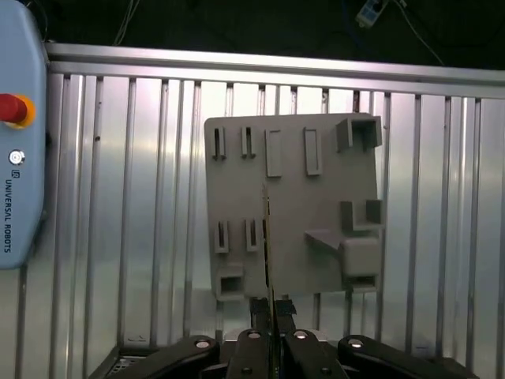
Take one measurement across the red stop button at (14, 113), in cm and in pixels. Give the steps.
Real size: about 2.8 cm
Opposite edges: (14, 95), (14, 123)
Size in pixels = 123 - 95 = 28 px
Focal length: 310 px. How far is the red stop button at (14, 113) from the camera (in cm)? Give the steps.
Depth = focal length * real size / size in pixels = 310 * 2.8 / 28 = 31.0 cm
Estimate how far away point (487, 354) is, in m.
0.390
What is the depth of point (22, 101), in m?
0.327
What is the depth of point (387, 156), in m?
0.393
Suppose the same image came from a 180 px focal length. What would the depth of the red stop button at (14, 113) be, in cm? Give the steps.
Depth = focal length * real size / size in pixels = 180 * 2.8 / 28 = 18.0 cm
